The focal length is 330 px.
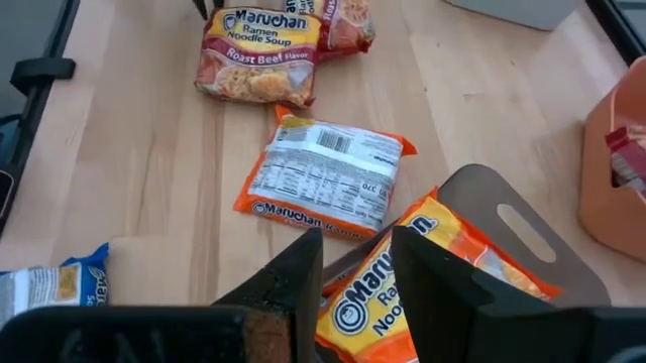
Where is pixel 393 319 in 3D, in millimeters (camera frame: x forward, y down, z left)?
(214, 88, -45)

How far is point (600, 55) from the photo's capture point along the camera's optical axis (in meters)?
0.45

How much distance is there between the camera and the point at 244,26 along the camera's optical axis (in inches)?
13.70

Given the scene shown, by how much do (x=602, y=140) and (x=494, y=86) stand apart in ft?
0.43

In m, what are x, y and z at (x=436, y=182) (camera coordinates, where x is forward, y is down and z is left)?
(0.341, -0.003, -0.116)

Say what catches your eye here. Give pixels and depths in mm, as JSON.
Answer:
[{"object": "orange Maruchan packet", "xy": [368, 303], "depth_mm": 219}]

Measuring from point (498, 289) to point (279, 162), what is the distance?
0.844 feet

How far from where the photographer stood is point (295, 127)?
0.32 metres

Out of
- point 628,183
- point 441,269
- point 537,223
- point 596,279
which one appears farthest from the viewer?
point 628,183

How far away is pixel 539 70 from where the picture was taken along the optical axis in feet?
1.40

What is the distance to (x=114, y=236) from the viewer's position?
0.949ft

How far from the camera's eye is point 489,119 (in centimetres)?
38.3

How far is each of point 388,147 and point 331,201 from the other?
7.8cm

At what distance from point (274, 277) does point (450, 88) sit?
0.39 m

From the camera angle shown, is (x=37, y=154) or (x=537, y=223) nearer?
(x=537, y=223)

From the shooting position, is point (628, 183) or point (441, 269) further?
point (628, 183)

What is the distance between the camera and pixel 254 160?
1.092 feet

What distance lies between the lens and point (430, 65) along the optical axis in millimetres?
412
